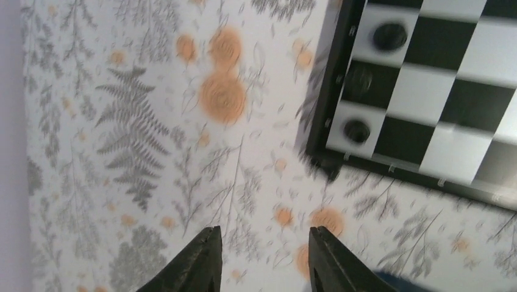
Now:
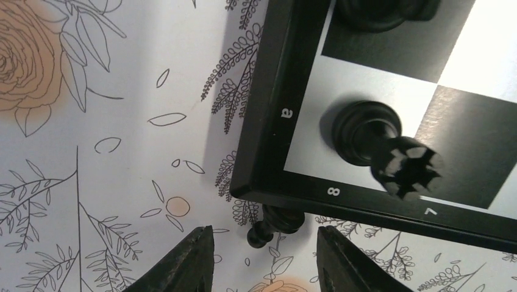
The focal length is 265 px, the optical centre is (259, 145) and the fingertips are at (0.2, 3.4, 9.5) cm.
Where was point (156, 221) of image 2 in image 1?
[270, 170]
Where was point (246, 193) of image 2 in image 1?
[310, 158]
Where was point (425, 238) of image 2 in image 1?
[404, 190]
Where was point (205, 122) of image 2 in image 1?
[296, 126]
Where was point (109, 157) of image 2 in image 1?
[255, 140]
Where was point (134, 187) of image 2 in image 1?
[263, 153]
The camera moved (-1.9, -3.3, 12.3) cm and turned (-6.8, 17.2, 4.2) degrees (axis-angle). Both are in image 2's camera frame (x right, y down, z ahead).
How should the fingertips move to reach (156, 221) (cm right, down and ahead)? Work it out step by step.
In image 1: (270, 170)
Lens distortion: small
With the camera's turn undone = (270, 170) rotated by (6.8, -17.2, -4.2) degrees = (190, 141)
Parallax in y = 141 - 221 = -80 px
Pixels from centre = 141 - 145 = -4 px
Depth = (focal length * move down - pixels from centre * move ahead) / parallax = (265 * (-3.3) - (-4) * 12.3) / (-80) = (-874.5 - (-49.2)) / (-80) = -825.3 / (-80) = 10.3 cm
Right of the camera = (x - centre x) * depth / focal length = (156 - 259) * 10.3 / 265 = -4.0 cm
Down from the camera = (y - centre y) * depth / focal length = (221 - 145) * 10.3 / 265 = 3.0 cm
Offset = (right, down, depth) - fingertips = (-4.0, 3.0, 10.3) - (0.2, 3.4, 9.5) = (-4.2, -0.4, 0.8) cm
Between the fingers? maybe
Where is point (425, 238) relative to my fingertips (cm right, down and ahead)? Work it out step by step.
In image 1: (404, 190)
Lens distortion: small
With the camera's turn undone = (404, 190) rotated by (6.8, -17.2, -4.2) degrees = (313, 148)
Parallax in x = 313 - 425 = -112 px
Pixels from centre = 313 - 259 = 54 px
Depth = (focal length * move right - pixels from centre * move ahead) / parallax = (265 * (-1.9) - 54 * 12.3) / (-112) = (-503.5 - 664.2) / (-112) = -1167.7 / (-112) = 10.4 cm
Right of the camera = (x - centre x) * depth / focal length = (425 - 259) * 10.4 / 265 = 6.5 cm
Down from the camera = (y - centre y) * depth / focal length = (238 - 145) * 10.4 / 265 = 3.6 cm
Offset = (right, down, depth) - fingertips = (6.5, 3.6, 10.4) - (0.2, 3.4, 9.5) = (6.3, 0.2, 0.9) cm
Between the fingers? no
